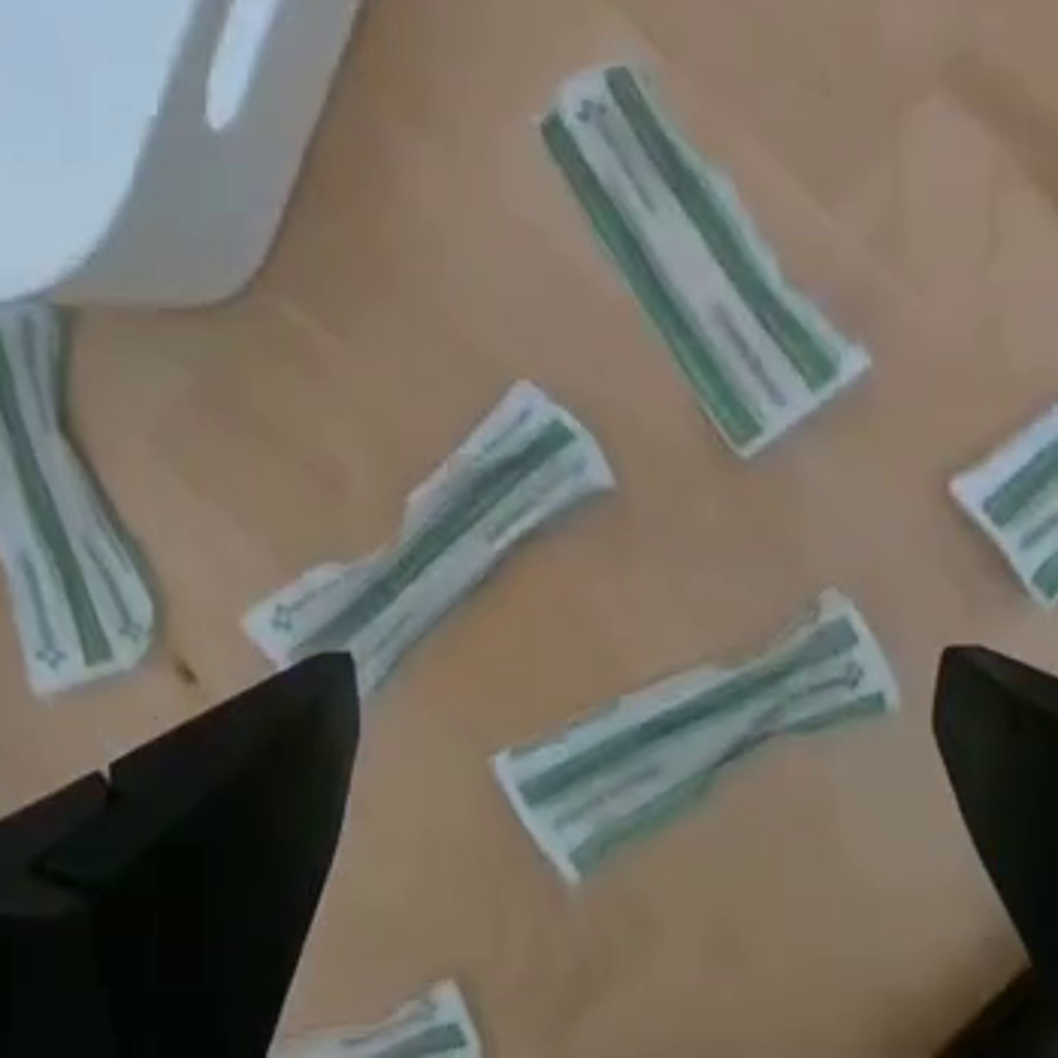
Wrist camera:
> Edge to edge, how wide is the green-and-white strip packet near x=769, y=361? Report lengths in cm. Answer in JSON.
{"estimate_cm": 2.9}
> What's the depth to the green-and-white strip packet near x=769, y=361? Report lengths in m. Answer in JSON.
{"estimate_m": 0.213}
